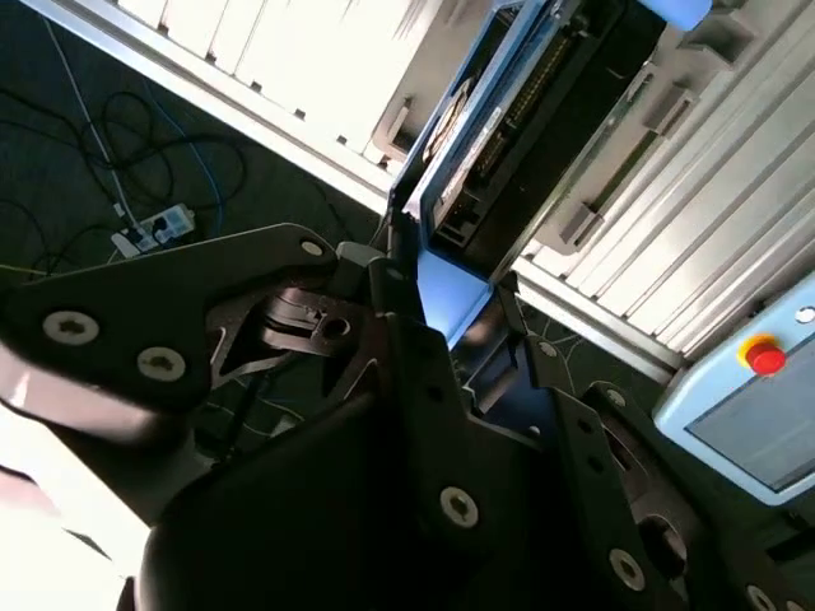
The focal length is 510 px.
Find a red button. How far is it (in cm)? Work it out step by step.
Position in the image: (765, 357)
Edges: (754, 371), (777, 347)
Size in the image = sqrt((777 - 754)^2 + (371 - 347)^2) = 33 px
True size: about 2.8 cm
Depth = focal length * true size / size in the image = 510 * 2.8 / 33 = 43.3 cm
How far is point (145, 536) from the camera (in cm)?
6.0
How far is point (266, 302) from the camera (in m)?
0.10
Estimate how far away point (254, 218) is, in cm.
133.2
